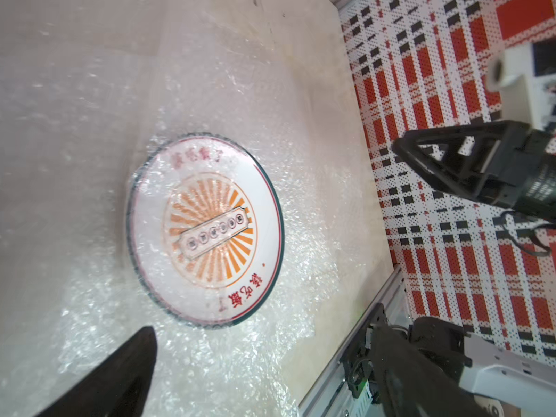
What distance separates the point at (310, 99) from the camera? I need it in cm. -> 46.7 centimetres
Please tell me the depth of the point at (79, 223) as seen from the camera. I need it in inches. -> 6.3 inches
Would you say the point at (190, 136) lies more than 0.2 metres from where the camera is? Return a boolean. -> true
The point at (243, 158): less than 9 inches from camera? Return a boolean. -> false
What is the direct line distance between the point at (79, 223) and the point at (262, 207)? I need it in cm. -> 19.2 centimetres
